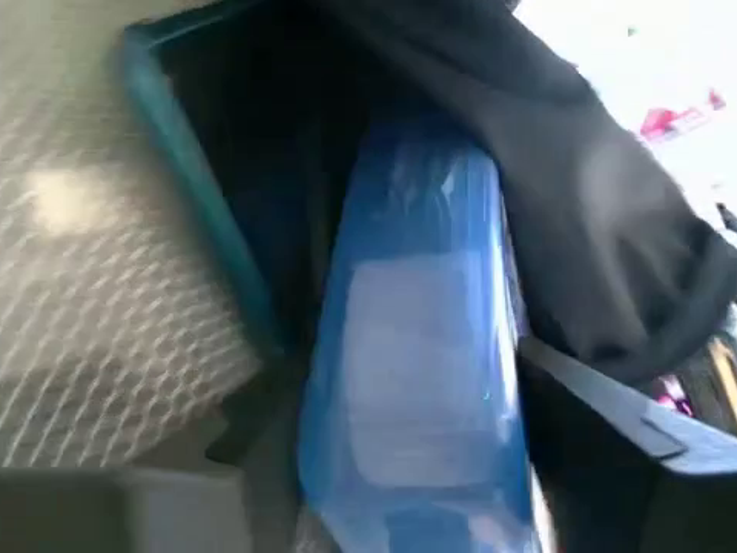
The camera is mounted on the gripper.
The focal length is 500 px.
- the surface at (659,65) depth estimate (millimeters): 3536
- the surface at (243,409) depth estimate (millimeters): 73
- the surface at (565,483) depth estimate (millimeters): 84
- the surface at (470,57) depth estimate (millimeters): 128
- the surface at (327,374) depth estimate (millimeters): 88
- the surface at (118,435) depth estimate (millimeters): 131
